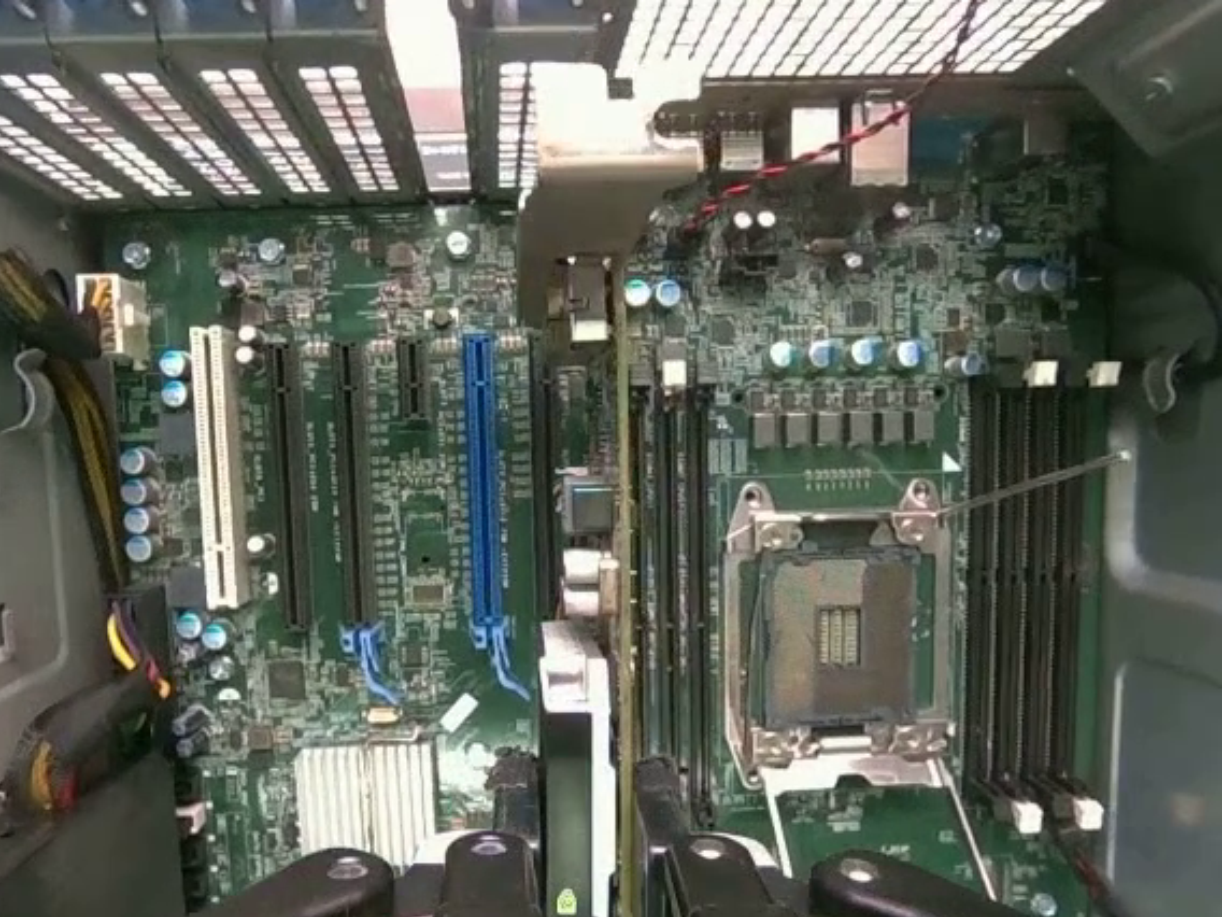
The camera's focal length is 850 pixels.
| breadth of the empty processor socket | 5 cm |
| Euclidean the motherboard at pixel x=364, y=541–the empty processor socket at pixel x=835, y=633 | 16 cm |
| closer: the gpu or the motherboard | the gpu |
